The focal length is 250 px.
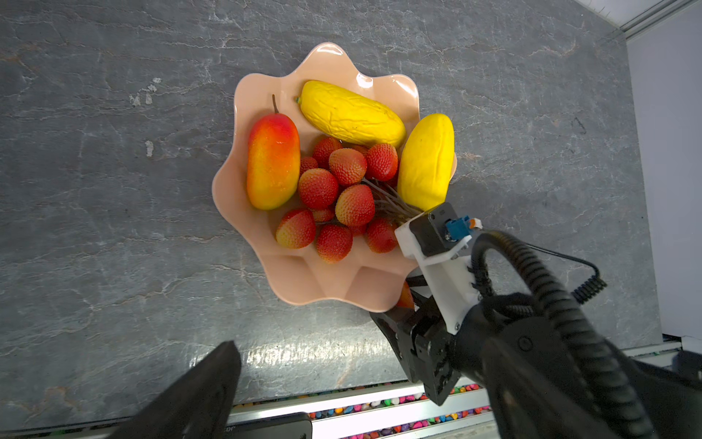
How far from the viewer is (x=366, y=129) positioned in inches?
10.22

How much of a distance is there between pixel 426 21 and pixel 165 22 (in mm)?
357

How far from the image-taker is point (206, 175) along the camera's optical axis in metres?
0.260

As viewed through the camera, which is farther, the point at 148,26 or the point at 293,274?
the point at 148,26

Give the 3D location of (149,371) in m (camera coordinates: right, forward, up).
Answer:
(-0.189, 0.226, -0.133)

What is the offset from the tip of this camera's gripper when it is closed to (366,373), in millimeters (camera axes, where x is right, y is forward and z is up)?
(14, 201, -125)

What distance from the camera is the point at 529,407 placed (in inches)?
2.71

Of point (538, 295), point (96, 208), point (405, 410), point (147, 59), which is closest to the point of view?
point (538, 295)

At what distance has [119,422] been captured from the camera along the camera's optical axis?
217 millimetres

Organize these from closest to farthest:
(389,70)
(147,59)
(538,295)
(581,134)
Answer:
(538,295)
(147,59)
(389,70)
(581,134)

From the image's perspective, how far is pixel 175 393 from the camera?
0.223 ft

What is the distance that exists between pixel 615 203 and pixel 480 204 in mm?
380

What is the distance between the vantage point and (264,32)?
11.82 inches

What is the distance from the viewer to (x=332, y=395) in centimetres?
27.9

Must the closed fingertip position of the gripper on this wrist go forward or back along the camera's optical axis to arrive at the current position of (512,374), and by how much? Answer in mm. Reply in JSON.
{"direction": "back", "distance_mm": 19}

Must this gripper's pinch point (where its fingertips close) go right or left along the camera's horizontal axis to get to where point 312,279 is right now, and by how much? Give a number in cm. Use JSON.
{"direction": "left", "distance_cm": 4.1}

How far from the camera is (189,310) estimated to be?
0.793 ft

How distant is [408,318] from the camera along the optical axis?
0.218m

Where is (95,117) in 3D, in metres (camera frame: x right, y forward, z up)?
(-0.247, 0.234, 0.087)

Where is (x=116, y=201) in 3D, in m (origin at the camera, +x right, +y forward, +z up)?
(-0.225, 0.232, 0.013)

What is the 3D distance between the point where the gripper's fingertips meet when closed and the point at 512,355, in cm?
5.5

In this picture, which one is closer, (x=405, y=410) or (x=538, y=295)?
(x=538, y=295)

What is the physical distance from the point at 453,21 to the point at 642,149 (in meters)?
0.574

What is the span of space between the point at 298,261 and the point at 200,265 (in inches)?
3.92

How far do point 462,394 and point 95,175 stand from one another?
48.3 cm

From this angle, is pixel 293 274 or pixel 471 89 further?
pixel 471 89

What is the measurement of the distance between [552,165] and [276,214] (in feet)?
1.649
